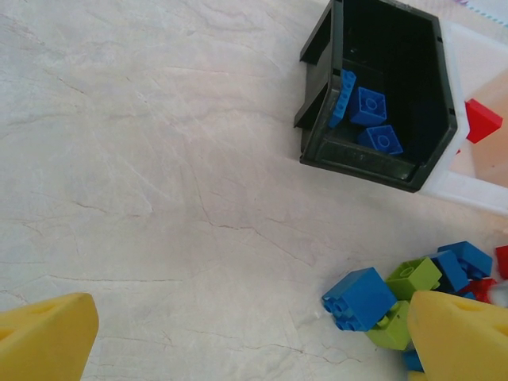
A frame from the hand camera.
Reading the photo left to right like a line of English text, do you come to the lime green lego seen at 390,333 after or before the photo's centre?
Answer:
after
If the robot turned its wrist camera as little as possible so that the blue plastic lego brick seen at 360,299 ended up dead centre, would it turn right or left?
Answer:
right
